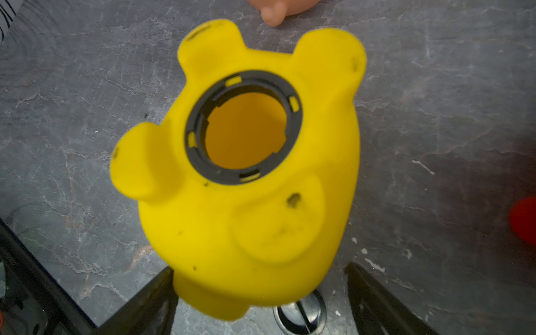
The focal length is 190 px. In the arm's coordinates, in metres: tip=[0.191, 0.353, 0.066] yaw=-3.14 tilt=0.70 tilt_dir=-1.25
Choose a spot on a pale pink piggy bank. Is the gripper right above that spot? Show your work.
Pale pink piggy bank: pixel (274, 14)
Spot straight below the gripper: (280, 249)
Offset right in the image ≈ 0.002 m
Offset up in the image ≈ 0.169 m
Image right, in the arm's axes = (cos(yaw), sin(yaw)) = (cos(-3.14), sin(-3.14)) = (-1.000, -0.002)
Image up, in the arm's axes = (-sin(yaw), cos(yaw)) = (0.002, -1.000)
Move = offset right · image right + offset up · image up = 0.002 · (-1.000, -0.002) + 0.169 · (0.002, -1.000) = (-0.002, -0.169) m
New position = tip + move = (0.191, 0.353) + (-0.002, -0.169) = (0.189, 0.184) m
Length of the move = √((-0.002)² + (-0.169)²) = 0.169 m
Lined up (within 0.02 m)? 0.169 ≥ 0.02, so no
